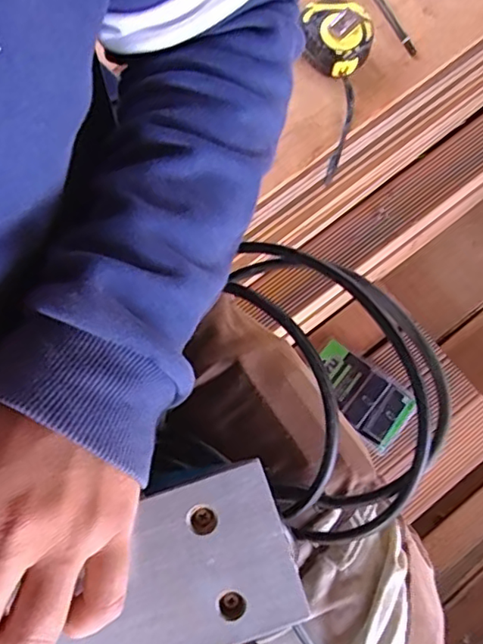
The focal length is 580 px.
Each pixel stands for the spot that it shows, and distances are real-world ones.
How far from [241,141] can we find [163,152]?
46mm

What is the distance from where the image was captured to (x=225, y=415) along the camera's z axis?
1.180 ft

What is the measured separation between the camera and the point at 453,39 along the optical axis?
67.7cm

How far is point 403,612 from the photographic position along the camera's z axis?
1.131 feet

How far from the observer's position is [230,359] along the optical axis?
1.221ft

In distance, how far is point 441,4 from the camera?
0.690 metres

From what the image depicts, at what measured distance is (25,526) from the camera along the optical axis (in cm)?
20.5

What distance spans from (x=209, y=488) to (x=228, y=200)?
0.142m

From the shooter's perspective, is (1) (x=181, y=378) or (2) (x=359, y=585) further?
(2) (x=359, y=585)

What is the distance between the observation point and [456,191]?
82.7cm

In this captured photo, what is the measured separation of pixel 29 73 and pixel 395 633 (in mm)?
345

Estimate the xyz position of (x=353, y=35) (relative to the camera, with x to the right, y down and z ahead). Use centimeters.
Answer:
(11.6, -29.9, 61.8)

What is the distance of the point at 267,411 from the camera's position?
0.358 meters

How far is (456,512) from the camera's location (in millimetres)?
837

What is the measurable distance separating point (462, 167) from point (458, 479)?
457 mm

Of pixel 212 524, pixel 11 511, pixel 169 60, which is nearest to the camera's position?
pixel 11 511

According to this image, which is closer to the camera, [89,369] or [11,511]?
[11,511]

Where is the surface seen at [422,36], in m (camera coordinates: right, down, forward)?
(0.203, -0.322, 0.673)

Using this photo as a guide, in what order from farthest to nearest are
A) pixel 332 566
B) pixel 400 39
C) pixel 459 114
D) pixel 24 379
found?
1. pixel 459 114
2. pixel 400 39
3. pixel 332 566
4. pixel 24 379

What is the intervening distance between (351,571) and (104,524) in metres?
0.178

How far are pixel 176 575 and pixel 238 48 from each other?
0.852 feet

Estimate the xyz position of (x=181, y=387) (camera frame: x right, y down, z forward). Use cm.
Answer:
(-2.8, 3.1, 26.9)

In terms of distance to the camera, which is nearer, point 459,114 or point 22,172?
point 22,172
